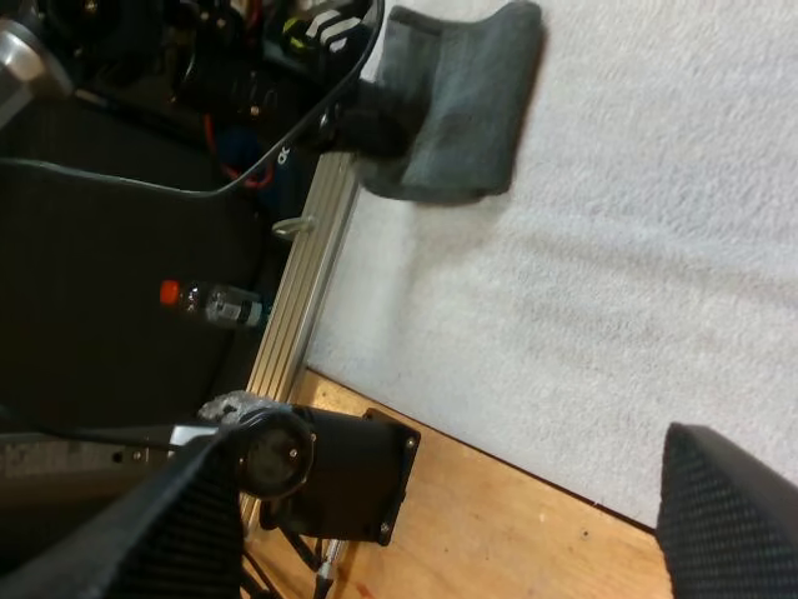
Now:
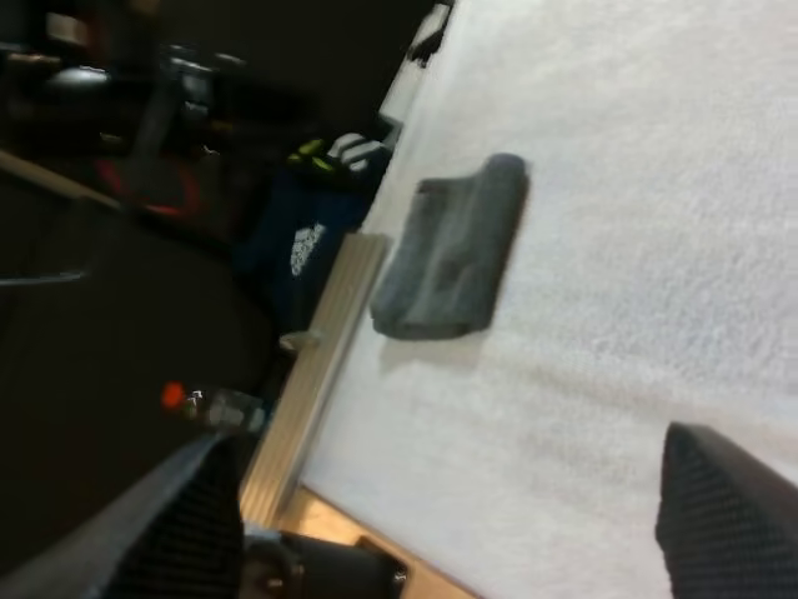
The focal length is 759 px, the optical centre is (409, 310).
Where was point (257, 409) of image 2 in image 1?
[255, 303]
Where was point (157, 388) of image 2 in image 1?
[152, 287]
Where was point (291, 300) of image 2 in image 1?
[279, 192]
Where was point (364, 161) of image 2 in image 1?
[344, 41]
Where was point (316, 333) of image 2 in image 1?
[309, 218]
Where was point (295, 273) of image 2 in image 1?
[281, 162]
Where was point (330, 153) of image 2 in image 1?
[308, 32]
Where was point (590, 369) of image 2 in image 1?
[584, 233]
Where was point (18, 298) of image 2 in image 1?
[3, 202]
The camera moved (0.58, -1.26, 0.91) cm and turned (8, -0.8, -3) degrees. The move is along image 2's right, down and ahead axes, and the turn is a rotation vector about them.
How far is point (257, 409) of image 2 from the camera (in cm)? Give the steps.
In image 1: (255, 303)
Lens distortion: small
Corrected for the turn = (255, 303) rotated by (-8, 0.8, 3) degrees = (263, 402)
Disparity in y = 402 - 409 = -7 px, too small to triangulate
Depth by eye ≈ 130.5 cm
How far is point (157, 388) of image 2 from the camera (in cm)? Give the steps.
In image 1: (152, 287)
Lens distortion: small
Corrected for the turn = (152, 287) rotated by (-8, 0.8, 3) degrees = (161, 380)
Disparity in y = 380 - 388 = -8 px, too small to triangulate
Depth by eye ≈ 136.3 cm
